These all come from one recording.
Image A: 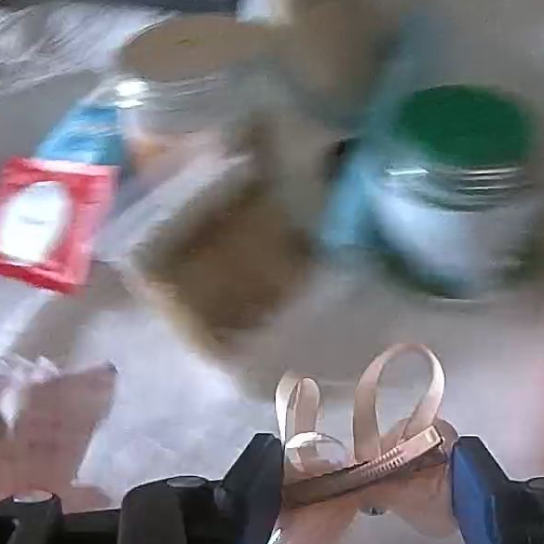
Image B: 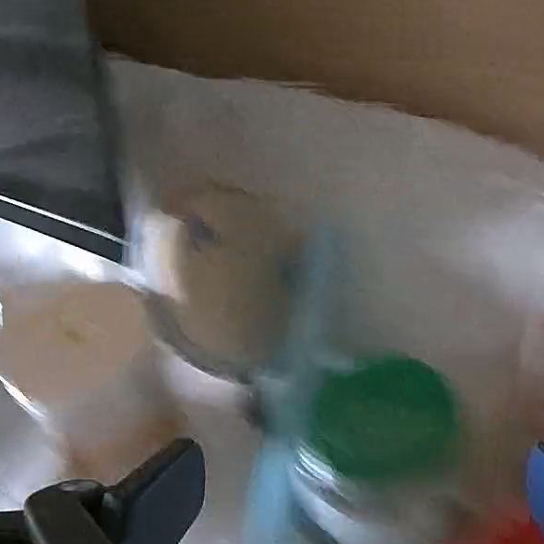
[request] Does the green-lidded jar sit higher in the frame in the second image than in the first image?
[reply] no
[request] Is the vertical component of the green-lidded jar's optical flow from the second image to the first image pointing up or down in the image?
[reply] up
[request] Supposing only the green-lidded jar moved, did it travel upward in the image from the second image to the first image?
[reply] yes
